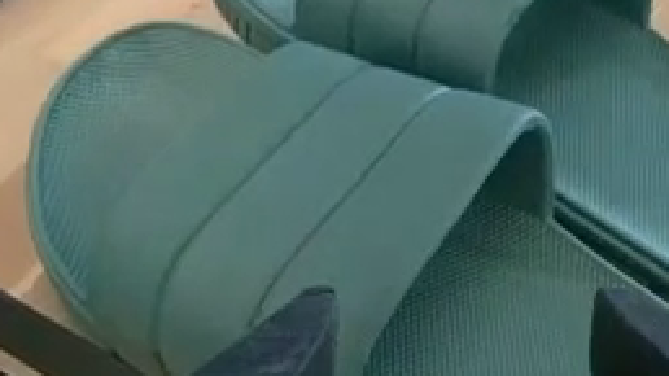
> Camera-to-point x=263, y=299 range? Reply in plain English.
16.9 cm or so.
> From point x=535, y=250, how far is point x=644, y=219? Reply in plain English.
Roughly 4.2 cm in a straight line.
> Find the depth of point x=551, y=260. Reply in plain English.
Estimated at 22.8 cm.
